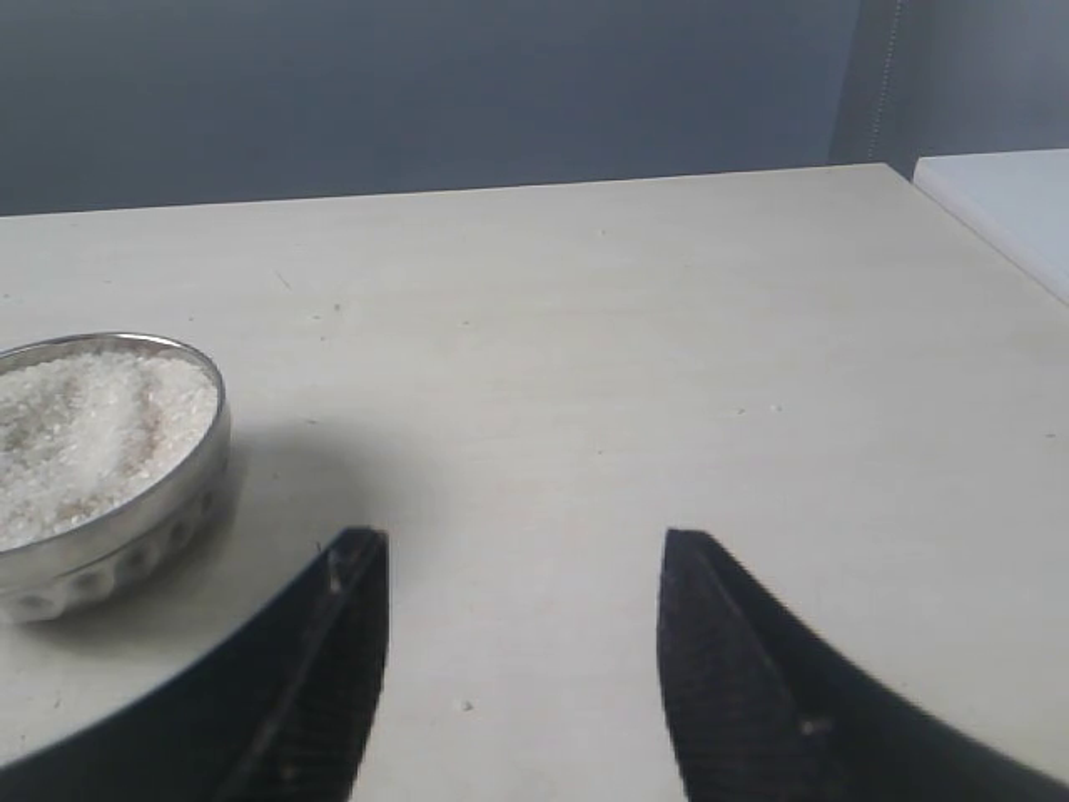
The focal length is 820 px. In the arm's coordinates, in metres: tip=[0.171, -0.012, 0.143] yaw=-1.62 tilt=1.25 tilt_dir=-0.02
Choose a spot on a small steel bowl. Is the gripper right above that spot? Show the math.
Small steel bowl: at (57, 575)
Where the gripper would land: below the picture
Error right in the picture ~ -0.164 m
Error up in the picture ~ 0.101 m
Picture right, in the arm's axes = (cos(yaw), sin(yaw)) = (cos(-1.62), sin(-1.62)) = (-0.049, -0.999)
Picture up, in the arm's axes = (-sin(yaw), cos(yaw)) = (0.999, -0.049)
Move = error right * picture right + error up * picture up = -0.164 * (-0.049, -0.999) + 0.101 * (0.999, -0.049) = (0.109, 0.159) m
New position = tip + move = (0.171, -0.012) + (0.109, 0.159) = (0.280, 0.147) m
Distance to move = sqrt(0.109**2 + 0.159**2) = 0.193 m
Lined up (within 0.02 m)? 0.193 >= 0.02, so no
